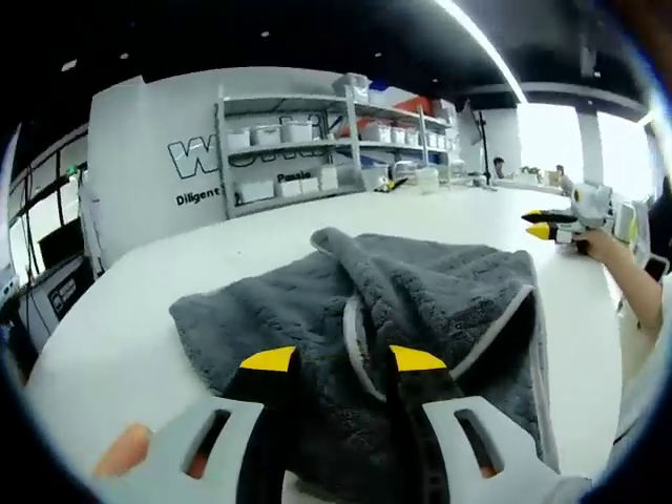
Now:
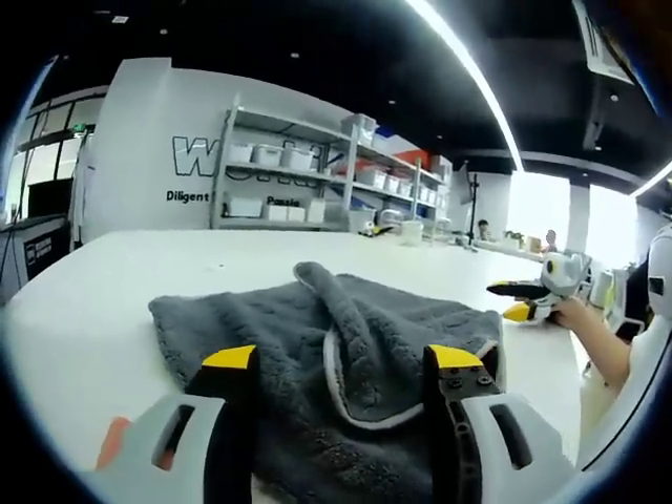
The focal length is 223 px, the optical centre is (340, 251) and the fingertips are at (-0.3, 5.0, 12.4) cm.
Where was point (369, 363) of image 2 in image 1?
[396, 327]
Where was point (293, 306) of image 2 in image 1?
[315, 276]
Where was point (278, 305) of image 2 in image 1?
[300, 278]
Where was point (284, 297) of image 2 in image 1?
[305, 270]
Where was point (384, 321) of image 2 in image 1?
[408, 277]
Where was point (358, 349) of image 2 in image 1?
[381, 313]
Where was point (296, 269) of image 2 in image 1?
[313, 238]
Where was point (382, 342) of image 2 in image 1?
[409, 301]
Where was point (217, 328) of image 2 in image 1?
[240, 316]
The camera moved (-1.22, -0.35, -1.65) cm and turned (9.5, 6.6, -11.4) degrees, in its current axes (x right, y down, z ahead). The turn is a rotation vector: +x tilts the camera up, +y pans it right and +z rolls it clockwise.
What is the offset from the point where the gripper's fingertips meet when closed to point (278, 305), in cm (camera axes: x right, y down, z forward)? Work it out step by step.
In image 1: (300, 278)
Lens distortion: too large to triangulate
Depth ≈ 24.7 cm
Right of the camera ≈ -7.2 cm
Down from the camera ≈ 6.2 cm
From the fingertips = (right, down, depth) − fingertips = (-7.2, 6.2, 24.7) − (-0.3, 5.0, 12.4) = (-6.9, 1.2, 12.3) cm
Would the fingertips close on that exact spot? no
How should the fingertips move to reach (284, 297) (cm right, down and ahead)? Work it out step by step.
In image 1: (305, 270)
Lens distortion: too large to triangulate
Depth ≈ 27.1 cm
Right of the camera ≈ -7.1 cm
Down from the camera ≈ 5.8 cm
From the fingertips = (right, down, depth) − fingertips = (-7.1, 5.8, 27.1) − (-0.3, 5.0, 12.4) = (-6.8, 0.8, 14.7) cm
Would the fingertips close on that exact spot? no
